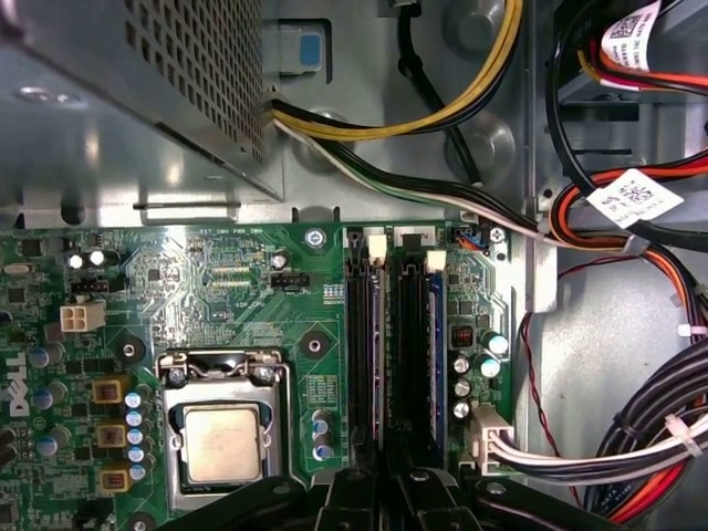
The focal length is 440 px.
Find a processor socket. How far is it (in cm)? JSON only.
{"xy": [222, 431], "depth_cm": 17.5}
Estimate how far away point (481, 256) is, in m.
0.178
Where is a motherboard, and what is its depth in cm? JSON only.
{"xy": [185, 364], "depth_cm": 17.5}
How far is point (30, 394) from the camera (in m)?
0.178
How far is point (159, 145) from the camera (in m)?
0.071
